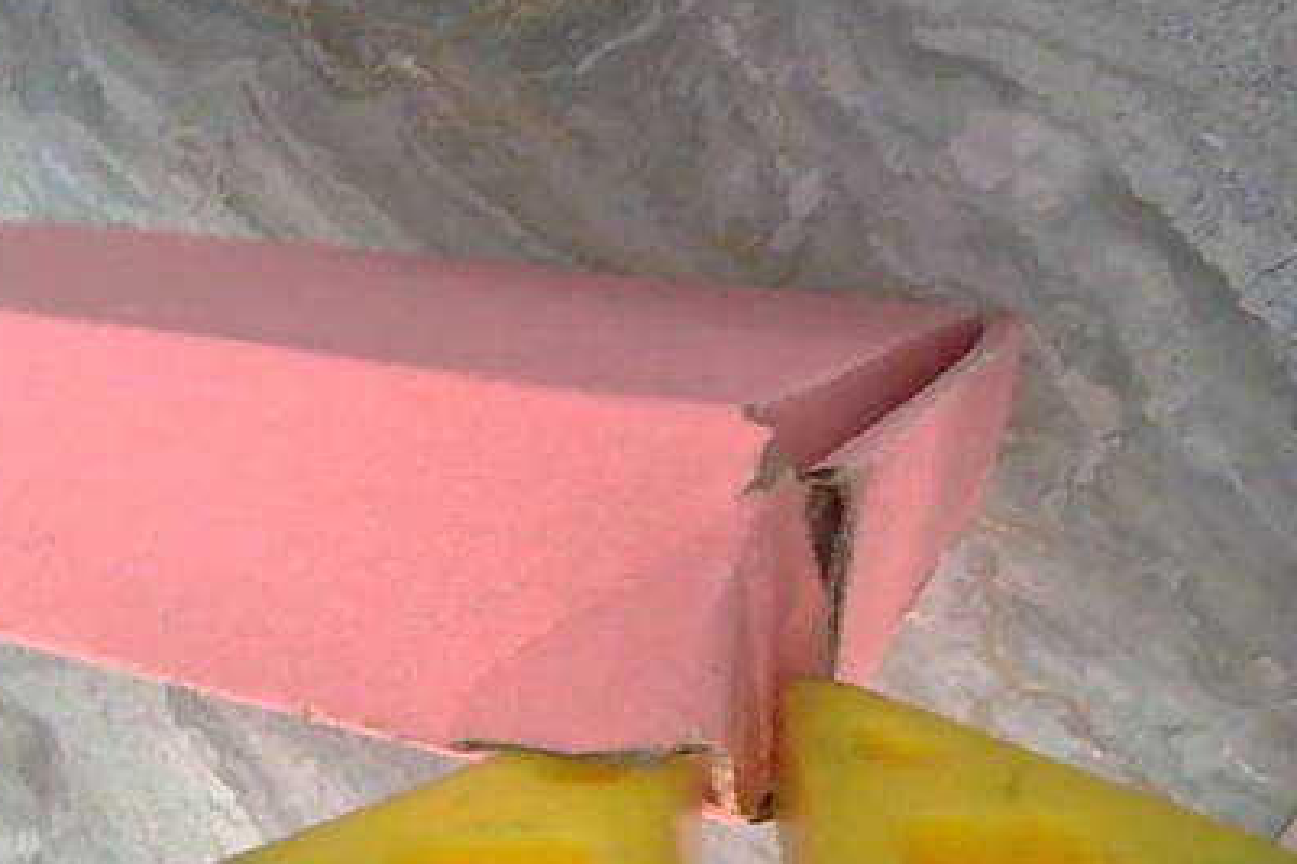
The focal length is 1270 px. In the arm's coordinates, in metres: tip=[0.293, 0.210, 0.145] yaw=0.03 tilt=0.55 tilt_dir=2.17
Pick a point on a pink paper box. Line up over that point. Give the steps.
Pink paper box: at (473, 506)
Going straight down, the gripper lands at: (746, 751)
Error right in the image: about -0.016 m
Error up in the image: about 0.019 m
Image right, in the arm's axes = (cos(yaw), sin(yaw)) = (cos(0.03), sin(0.03)) = (1.000, 0.030)
Image up, in the arm's axes = (-sin(yaw), cos(yaw)) = (-0.030, 1.000)
Move = error right * image right + error up * image up = -0.016 * (1.000, 0.030) + 0.019 * (-0.030, 1.000) = (-0.017, 0.019) m
Goal = tip + move = (0.293, 0.210) + (-0.017, 0.019) = (0.276, 0.229) m
Length of the move = sqrt((-0.017)^2 + 0.019^2) = 0.025 m
Lined up already (within 0.02 m)? 0.025 >= 0.02, so no
